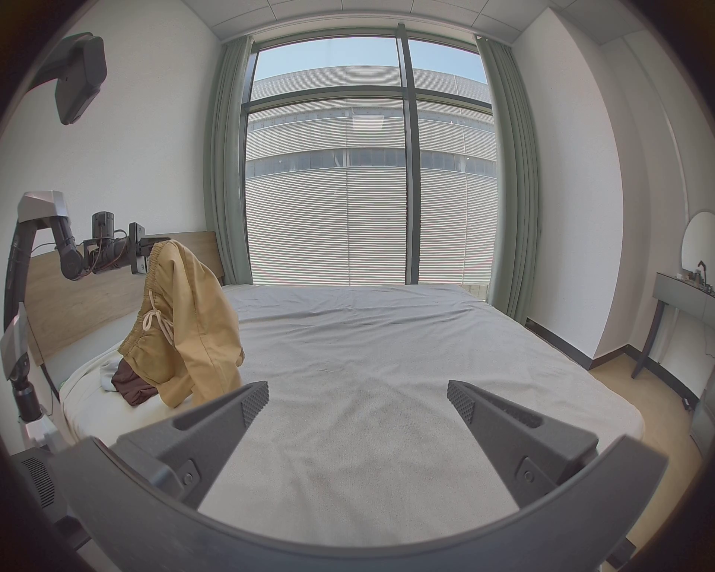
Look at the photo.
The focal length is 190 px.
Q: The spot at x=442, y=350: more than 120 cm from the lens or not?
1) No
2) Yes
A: 1
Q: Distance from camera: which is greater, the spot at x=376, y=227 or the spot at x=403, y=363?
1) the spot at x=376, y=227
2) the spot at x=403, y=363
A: 1
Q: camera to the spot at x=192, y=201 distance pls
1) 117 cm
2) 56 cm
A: 1
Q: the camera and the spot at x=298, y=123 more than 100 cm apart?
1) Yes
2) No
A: 1
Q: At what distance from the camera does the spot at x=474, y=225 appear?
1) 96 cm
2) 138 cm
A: 2
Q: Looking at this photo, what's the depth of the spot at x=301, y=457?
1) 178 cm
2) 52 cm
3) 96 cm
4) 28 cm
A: 4
